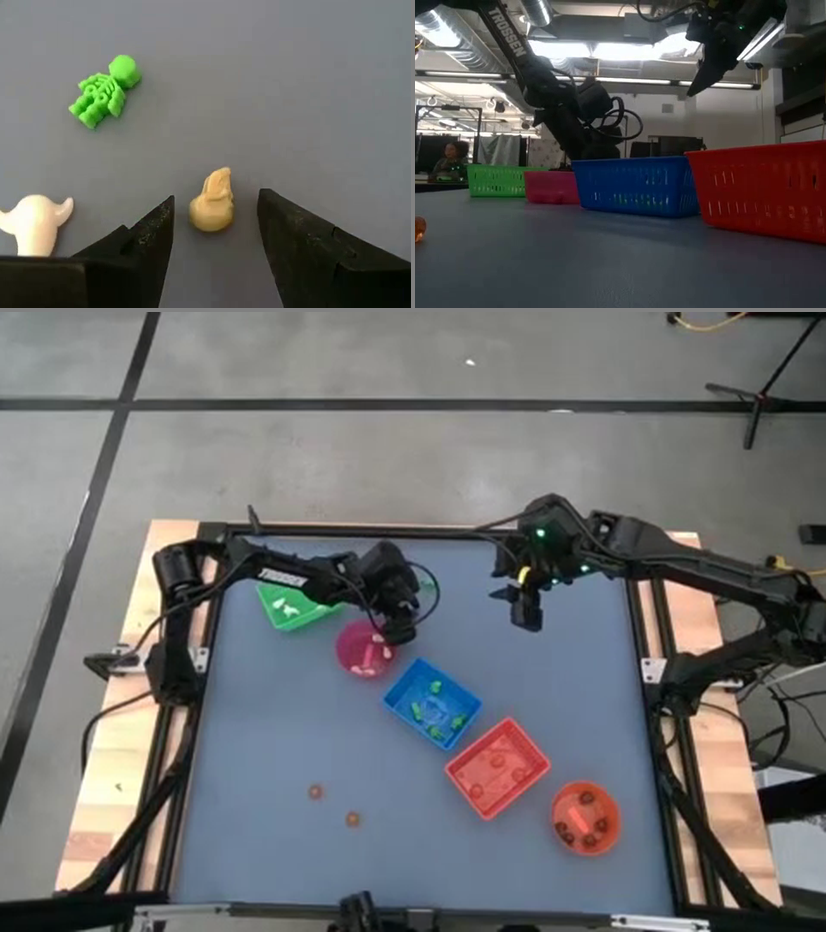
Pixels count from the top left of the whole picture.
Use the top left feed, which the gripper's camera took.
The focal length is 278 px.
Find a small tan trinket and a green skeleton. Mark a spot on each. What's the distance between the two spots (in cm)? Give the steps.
Small tan trinket: pixel (211, 205), depth ≈ 9.8 cm
Green skeleton: pixel (105, 92), depth ≈ 11.6 cm
Gap across the image ≈ 6.1 cm
Depth gap = 11.6 - 9.8 = 1.8 cm
Straight-line distance = √(gap across the image² + depth gap²) = √(6.1² + 1.8²) = 6.4 cm
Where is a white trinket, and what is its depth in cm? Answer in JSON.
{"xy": [33, 220], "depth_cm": 10.0}
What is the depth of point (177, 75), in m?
0.128
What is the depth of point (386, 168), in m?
0.112
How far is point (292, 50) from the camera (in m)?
0.130
